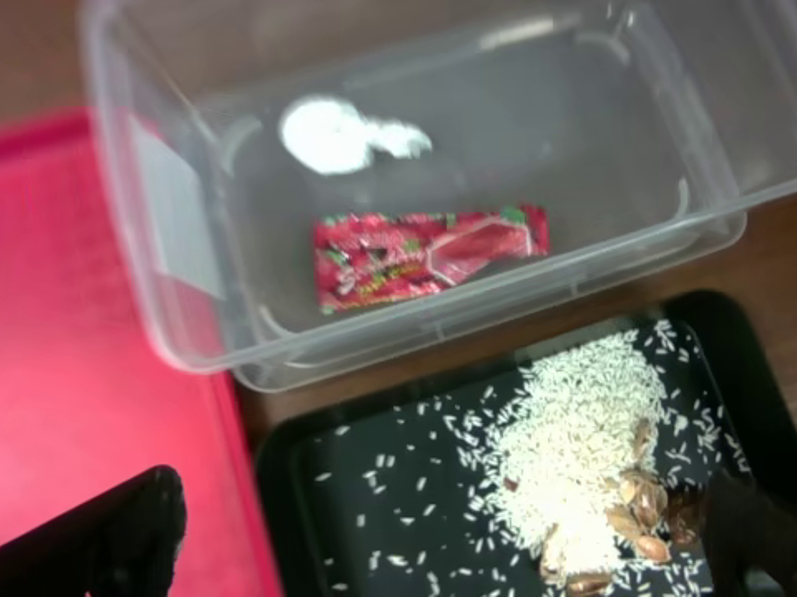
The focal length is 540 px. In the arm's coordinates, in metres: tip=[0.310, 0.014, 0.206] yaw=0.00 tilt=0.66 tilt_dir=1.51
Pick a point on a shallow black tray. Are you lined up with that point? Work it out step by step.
Shallow black tray: at (322, 546)
Where the gripper would land if it went straight down: (423, 445)
Offset right in the image ~ -0.054 m
Offset up in the image ~ -0.053 m
Image right, in the arm's axes = (cos(yaw), sin(yaw)) = (cos(0.00), sin(0.00)) = (1.000, 0.000)
Image up, in the arm's axes = (-sin(yaw), cos(yaw)) = (0.000, 1.000)
Move = offset right * image right + offset up * image up = -0.054 * (1.000, 0.000) + (-0.053) * (0.000, 1.000) = (-0.054, -0.053) m
Goal = tip + move = (0.310, 0.014) + (-0.054, -0.053) = (0.256, -0.039) m
Length of the move = sqrt((-0.054)**2 + (-0.053)**2) = 0.076 m
Lined up (within 0.02 m)? 0.076 >= 0.02, so no
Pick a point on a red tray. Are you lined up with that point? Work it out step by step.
Red tray: at (57, 408)
Where the gripper would land if it went straight down: (423, 445)
Offset right in the image ~ -0.208 m
Offset up in the image ~ 0.018 m
Image right, in the arm's axes = (cos(yaw), sin(yaw)) = (cos(0.00), sin(0.00)) = (1.000, 0.000)
Image up, in the arm's axes = (-sin(yaw), cos(yaw)) = (0.000, 1.000)
Move = offset right * image right + offset up * image up = -0.208 * (1.000, 0.000) + 0.018 * (0.000, 1.000) = (-0.208, 0.018) m
Goal = tip + move = (0.310, 0.014) + (-0.208, 0.018) = (0.102, 0.032) m
Length of the move = sqrt((-0.208)**2 + 0.018**2) = 0.209 m
Lined up (within 0.02 m)? 0.209 >= 0.02, so no
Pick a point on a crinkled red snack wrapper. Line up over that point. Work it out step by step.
Crinkled red snack wrapper: at (392, 257)
Where the gripper would land if it went straight down: (423, 445)
Offset right in the image ~ -0.020 m
Offset up in the image ~ 0.107 m
Image right, in the arm's axes = (cos(yaw), sin(yaw)) = (cos(0.00), sin(0.00)) = (1.000, 0.000)
Image up, in the arm's axes = (-sin(yaw), cos(yaw)) = (0.000, 1.000)
Move = offset right * image right + offset up * image up = -0.020 * (1.000, 0.000) + 0.107 * (0.000, 1.000) = (-0.020, 0.107) m
Goal = tip + move = (0.310, 0.014) + (-0.020, 0.107) = (0.290, 0.121) m
Length of the move = sqrt((-0.020)**2 + 0.107**2) = 0.109 m
Lined up before moving (within 0.02 m)? 0.109 >= 0.02, so no
